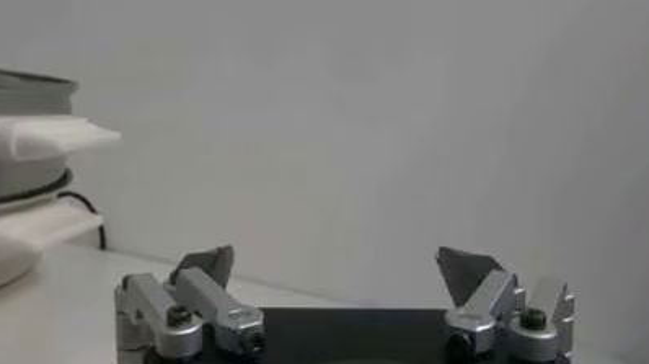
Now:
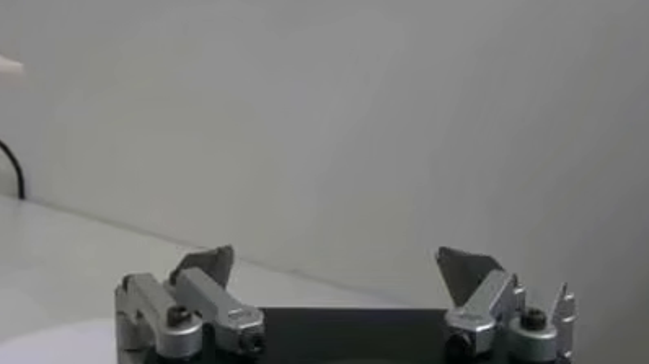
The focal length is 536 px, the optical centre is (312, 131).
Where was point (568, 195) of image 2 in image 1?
[645, 209]
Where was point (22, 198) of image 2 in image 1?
[103, 248]
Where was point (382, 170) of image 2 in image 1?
[451, 198]
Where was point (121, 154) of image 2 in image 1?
[194, 199]
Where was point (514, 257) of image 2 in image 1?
[595, 276]
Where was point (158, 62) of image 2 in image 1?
[224, 109]
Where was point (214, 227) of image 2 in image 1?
[289, 265]
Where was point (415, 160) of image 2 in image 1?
[483, 186]
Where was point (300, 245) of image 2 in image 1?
[375, 277]
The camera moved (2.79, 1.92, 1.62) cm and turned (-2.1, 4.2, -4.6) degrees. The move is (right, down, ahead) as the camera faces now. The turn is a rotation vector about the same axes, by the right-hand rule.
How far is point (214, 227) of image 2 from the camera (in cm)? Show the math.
Same point in image 1: (289, 265)
Lens distortion: small
Corrected for the turn = (289, 265) rotated by (2.1, -4.2, 4.6) degrees = (240, 241)
Disparity in x = 240 - 214 = 26 px
Pixels from centre = 240 - 312 = -72 px
Depth = (focal length × move right - pixels from centre × move ahead) / disparity = (536 × 2.79 - (-72) × 1.62) / 26 = (1495.44 - (-116.64)) / 26 = 1612.08 / 26 = 62.0 cm
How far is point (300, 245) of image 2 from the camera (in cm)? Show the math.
Same point in image 1: (375, 277)
Lens distortion: small
Corrected for the turn = (375, 277) rotated by (2.1, -4.2, 4.6) degrees = (324, 258)
Disparity in x = 324 - 300 = 24 px
Pixels from centre = 324 - 312 = 12 px
Depth = (focal length × move right - pixels from centre × move ahead) / disparity = (536 × 2.79 - 12 × 1.62) / 24 = (1495.44 - 19.44) / 24 = 1476 / 24 = 61.5 cm
